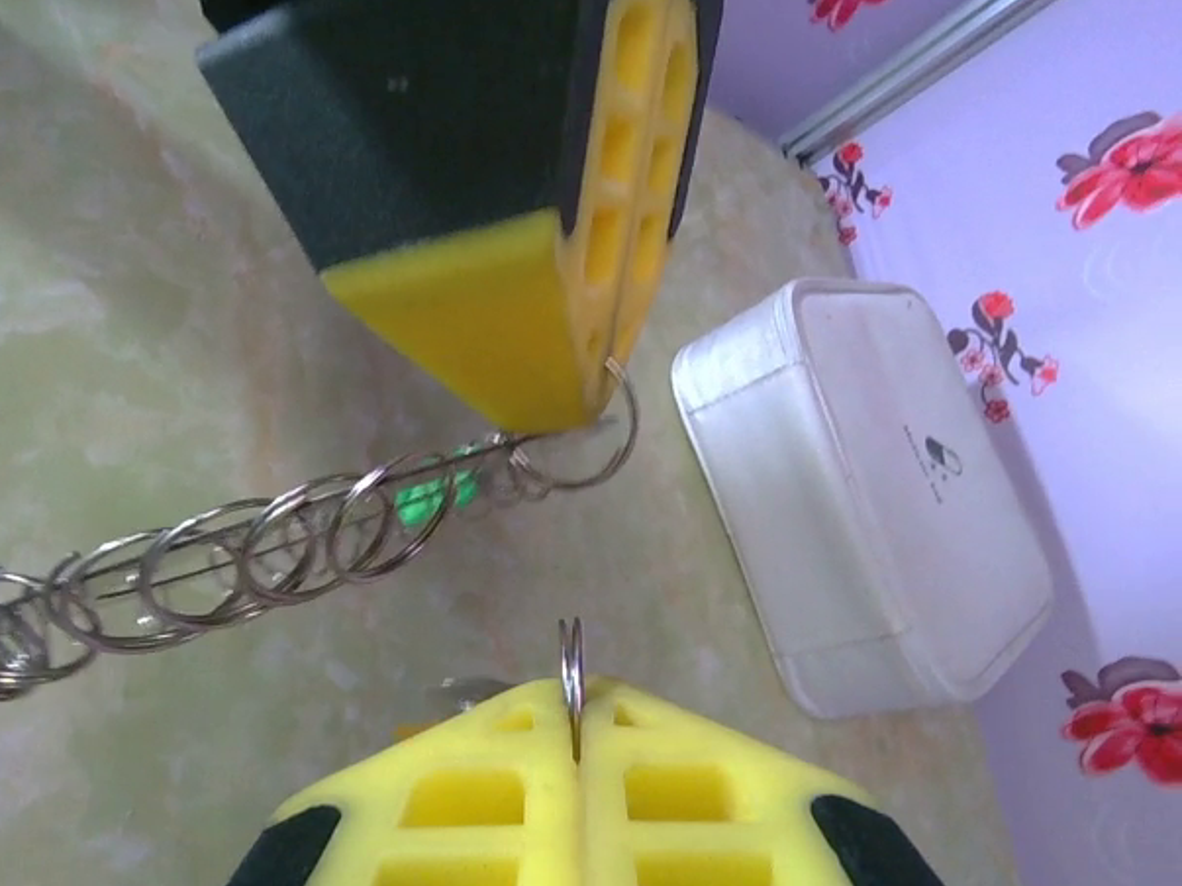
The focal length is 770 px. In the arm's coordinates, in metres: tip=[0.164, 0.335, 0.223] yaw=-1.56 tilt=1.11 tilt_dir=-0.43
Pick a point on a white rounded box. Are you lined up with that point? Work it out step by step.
White rounded box: pixel (875, 516)
Going straight down, the gripper lands at: (135, 803)
Error right in the image ~ 0.318 m
Error up in the image ~ 0.141 m
Image right, in the arm's axes = (cos(yaw), sin(yaw)) = (cos(-1.56), sin(-1.56)) = (0.011, -1.000)
Image up, in the arm's axes = (-sin(yaw), cos(yaw)) = (1.000, 0.011)
Move = error right * image right + error up * image up = 0.318 * (0.011, -1.000) + 0.141 * (1.000, 0.011) = (0.144, -0.316) m
Goal = tip + move = (0.164, 0.335) + (0.144, -0.316) = (0.308, 0.019) m
Length of the move = sqrt(0.144**2 + (-0.316)**2) = 0.347 m
Lined up (within 0.02 m)? 0.347 >= 0.02, so no
